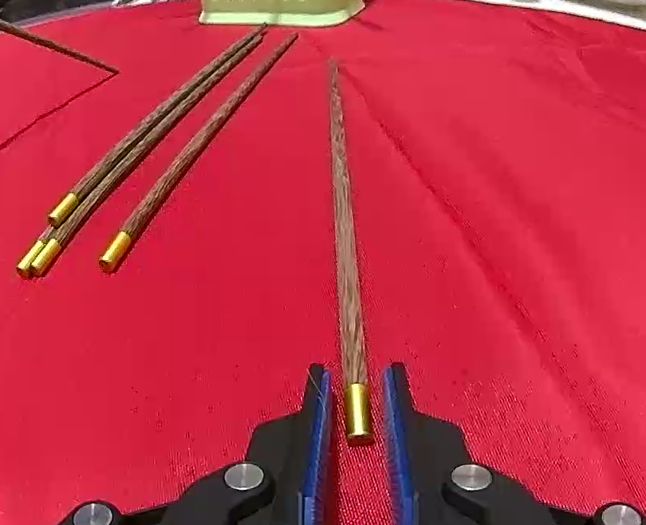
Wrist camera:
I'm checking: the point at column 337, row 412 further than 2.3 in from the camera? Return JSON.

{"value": true}

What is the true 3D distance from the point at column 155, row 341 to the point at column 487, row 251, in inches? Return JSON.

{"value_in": 4.6}

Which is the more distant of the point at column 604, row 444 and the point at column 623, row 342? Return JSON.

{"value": "point at column 623, row 342"}

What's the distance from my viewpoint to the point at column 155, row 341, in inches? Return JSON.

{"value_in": 5.9}

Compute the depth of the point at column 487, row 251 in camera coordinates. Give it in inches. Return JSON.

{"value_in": 6.6}

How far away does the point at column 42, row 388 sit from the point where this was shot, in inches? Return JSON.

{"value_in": 5.4}

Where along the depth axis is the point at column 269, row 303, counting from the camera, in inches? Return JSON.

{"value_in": 6.2}

